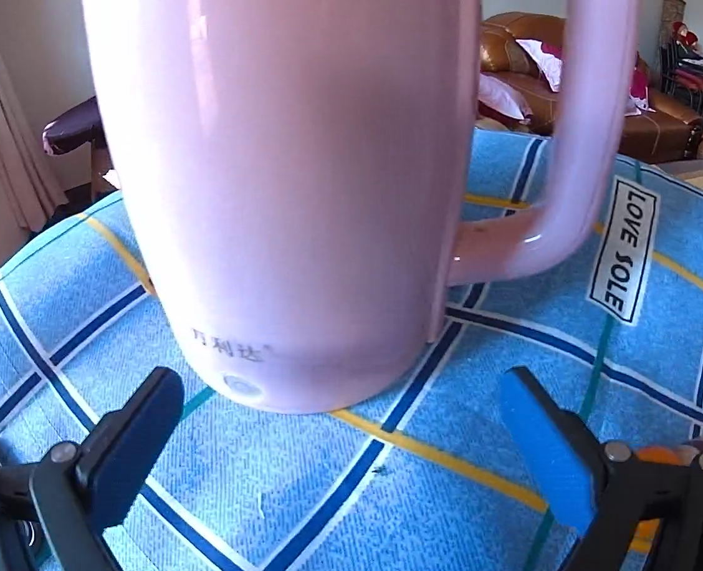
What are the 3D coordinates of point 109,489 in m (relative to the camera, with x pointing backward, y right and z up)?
(-0.062, -0.052, -0.046)

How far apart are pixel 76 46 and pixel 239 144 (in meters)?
2.32

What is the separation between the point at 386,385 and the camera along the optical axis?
0.17 metres

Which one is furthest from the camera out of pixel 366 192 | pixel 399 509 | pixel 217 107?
pixel 399 509

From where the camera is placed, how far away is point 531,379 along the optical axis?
100 millimetres

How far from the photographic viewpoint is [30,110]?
4.685 feet

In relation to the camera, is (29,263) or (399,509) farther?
(29,263)

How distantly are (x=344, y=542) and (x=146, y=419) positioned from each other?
8.3 cm

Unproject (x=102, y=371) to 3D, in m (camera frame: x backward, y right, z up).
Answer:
(-0.163, -0.127, -0.046)

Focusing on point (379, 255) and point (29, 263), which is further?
point (29, 263)

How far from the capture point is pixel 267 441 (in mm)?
149

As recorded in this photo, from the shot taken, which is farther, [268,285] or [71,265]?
[71,265]

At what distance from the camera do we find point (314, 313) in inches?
4.71

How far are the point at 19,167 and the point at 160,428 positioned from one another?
2076 millimetres

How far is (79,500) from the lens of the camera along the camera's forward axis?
0.165 feet

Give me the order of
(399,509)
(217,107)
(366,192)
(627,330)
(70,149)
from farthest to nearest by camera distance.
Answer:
(70,149) > (627,330) > (399,509) > (366,192) > (217,107)

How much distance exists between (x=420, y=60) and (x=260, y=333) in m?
0.09

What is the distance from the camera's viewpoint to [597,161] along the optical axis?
105mm

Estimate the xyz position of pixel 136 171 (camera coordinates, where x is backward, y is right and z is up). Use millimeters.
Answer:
(-92, -60, 32)

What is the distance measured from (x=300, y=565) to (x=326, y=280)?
102 mm

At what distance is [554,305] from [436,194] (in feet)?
0.37

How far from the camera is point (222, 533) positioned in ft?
0.38

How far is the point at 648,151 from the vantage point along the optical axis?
1729 millimetres
